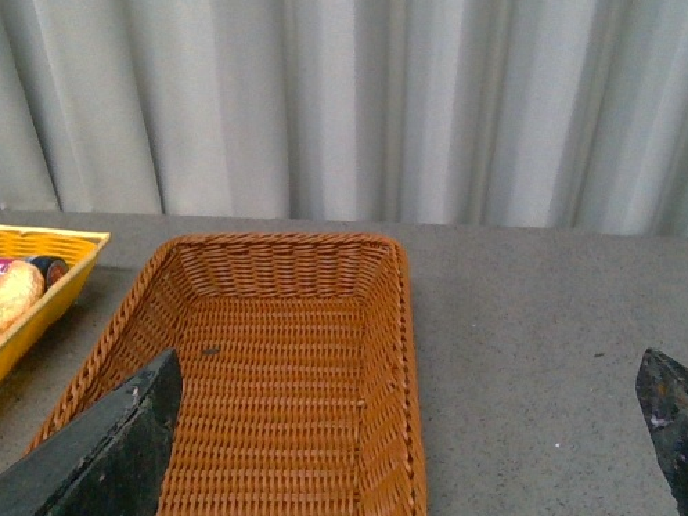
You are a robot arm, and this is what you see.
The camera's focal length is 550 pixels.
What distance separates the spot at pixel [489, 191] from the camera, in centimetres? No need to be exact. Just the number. 72
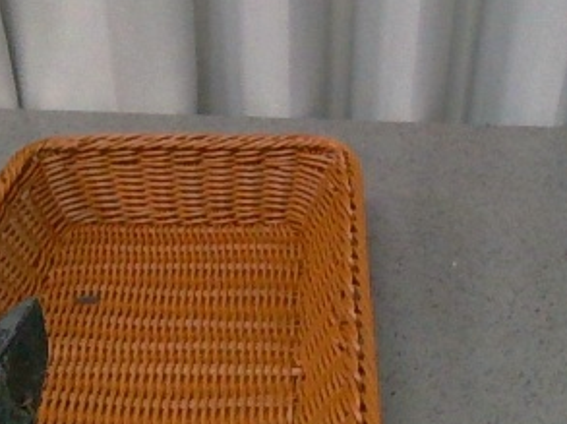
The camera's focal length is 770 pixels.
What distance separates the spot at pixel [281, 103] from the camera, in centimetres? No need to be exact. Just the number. 72
